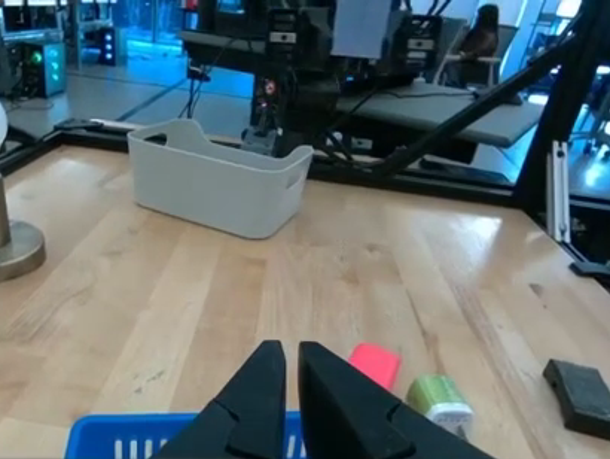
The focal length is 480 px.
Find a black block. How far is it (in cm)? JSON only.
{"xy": [592, 416], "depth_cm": 32.3}
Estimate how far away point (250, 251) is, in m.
0.517
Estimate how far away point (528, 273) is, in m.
0.545
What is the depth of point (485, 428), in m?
0.325
